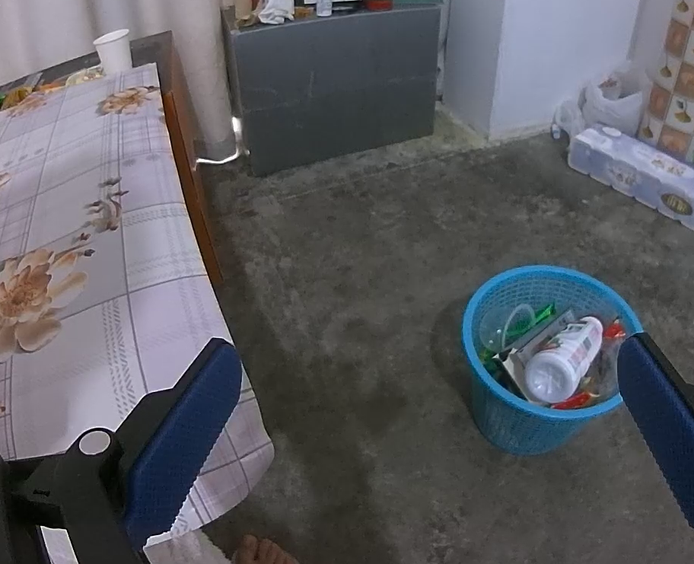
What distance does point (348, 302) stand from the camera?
897mm

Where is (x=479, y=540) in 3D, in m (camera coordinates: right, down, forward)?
(0.165, 0.369, 0.564)

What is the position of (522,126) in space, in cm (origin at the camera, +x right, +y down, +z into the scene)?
(52.9, -46.9, 129.3)

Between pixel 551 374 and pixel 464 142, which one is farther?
pixel 464 142

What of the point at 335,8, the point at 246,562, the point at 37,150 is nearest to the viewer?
the point at 37,150

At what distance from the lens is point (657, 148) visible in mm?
1068

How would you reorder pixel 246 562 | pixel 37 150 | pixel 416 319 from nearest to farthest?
pixel 37 150
pixel 246 562
pixel 416 319

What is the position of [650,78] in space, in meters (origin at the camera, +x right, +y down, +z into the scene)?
(0.940, -0.625, 1.135)

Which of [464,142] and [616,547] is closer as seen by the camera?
[616,547]

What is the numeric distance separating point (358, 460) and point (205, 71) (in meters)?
0.982

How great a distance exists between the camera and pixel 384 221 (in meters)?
1.056

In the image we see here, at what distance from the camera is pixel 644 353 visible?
8.4 cm

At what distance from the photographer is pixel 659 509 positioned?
533mm

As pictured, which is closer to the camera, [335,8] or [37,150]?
[37,150]

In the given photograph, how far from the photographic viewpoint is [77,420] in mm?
219

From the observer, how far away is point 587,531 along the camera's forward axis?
0.540m

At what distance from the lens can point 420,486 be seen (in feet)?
2.080

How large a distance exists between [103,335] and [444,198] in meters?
0.962

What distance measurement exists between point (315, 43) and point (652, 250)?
94.9cm

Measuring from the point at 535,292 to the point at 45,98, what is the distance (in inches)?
32.09

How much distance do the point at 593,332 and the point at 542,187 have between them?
0.684 meters

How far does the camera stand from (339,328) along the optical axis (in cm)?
85.5

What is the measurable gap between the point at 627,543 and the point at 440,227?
759 mm
